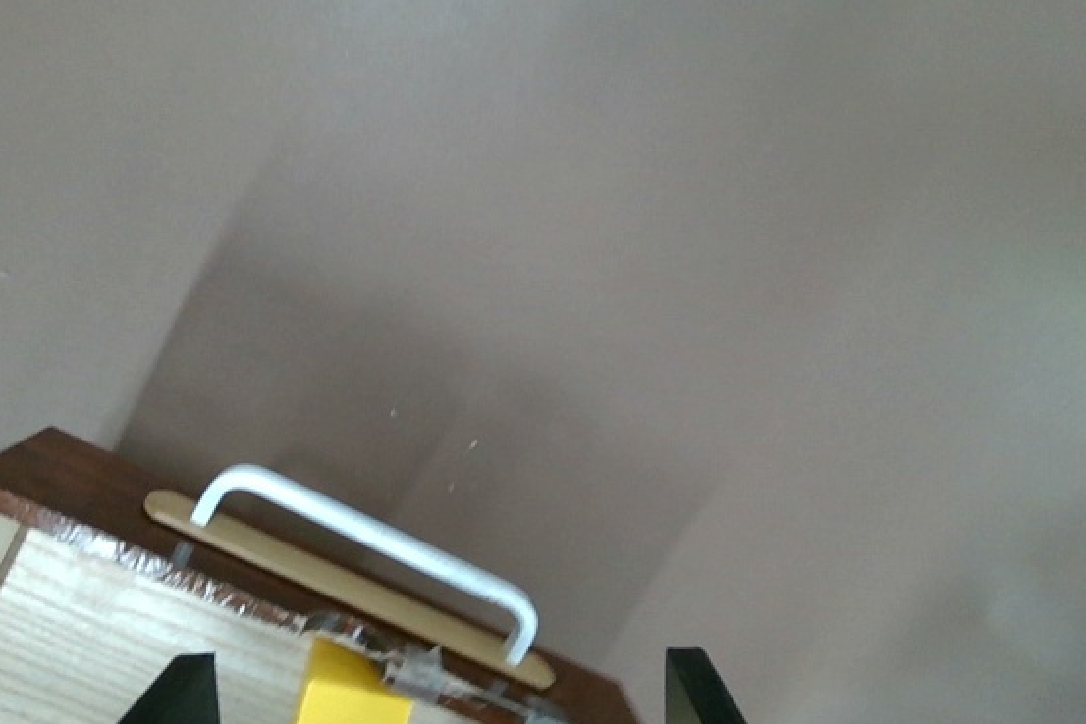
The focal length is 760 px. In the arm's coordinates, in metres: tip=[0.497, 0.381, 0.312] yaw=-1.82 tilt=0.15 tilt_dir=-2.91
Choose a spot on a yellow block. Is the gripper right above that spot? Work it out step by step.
Yellow block: at (352, 721)
Spot straight below the gripper: (434, 361)
Offset right in the picture ~ -0.040 m
Offset up in the picture ~ -0.125 m
Picture right, in the arm's axes = (cos(yaw), sin(yaw)) = (cos(-1.82), sin(-1.82)) = (-0.247, -0.969)
Picture up, in the arm's axes = (-sin(yaw), cos(yaw)) = (0.969, -0.247)
Move = offset right * picture right + offset up * picture up = -0.040 * (-0.247, -0.969) + (-0.125) * (0.969, -0.247) = (-0.111, 0.070) m
New position = tip + move = (0.497, 0.381) + (-0.111, 0.070) = (0.386, 0.451) m
Length of the move = sqrt((-0.111)**2 + 0.070**2) = 0.131 m
Lined up (within 0.02 m)? 0.131 >= 0.02, so no
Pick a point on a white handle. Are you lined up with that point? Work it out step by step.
White handle: at (277, 489)
Spot straight below the gripper: (434, 361)
Offset right in the picture ~ -0.069 m
Offset up in the picture ~ -0.025 m
Picture right, in the arm's axes = (cos(yaw), sin(yaw)) = (cos(-1.82), sin(-1.82)) = (-0.247, -0.969)
Picture up, in the arm's axes = (-sin(yaw), cos(yaw)) = (0.969, -0.247)
Move = offset right * picture right + offset up * picture up = -0.069 * (-0.247, -0.969) + (-0.025) * (0.969, -0.247) = (-0.007, 0.073) m
New position = tip + move = (0.497, 0.381) + (-0.007, 0.073) = (0.490, 0.454) m
Length of the move = sqrt((-0.007)**2 + 0.073**2) = 0.073 m
Lined up (within 0.02 m)? 0.073 >= 0.02, so no
